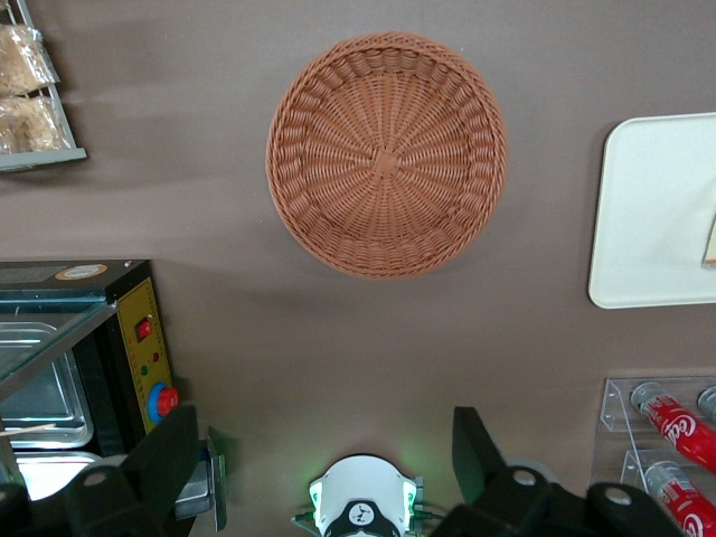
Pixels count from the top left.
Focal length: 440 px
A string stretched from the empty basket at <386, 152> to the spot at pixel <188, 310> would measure 38 cm.
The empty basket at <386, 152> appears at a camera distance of 56 cm.
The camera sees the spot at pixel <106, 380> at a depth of 55 cm.
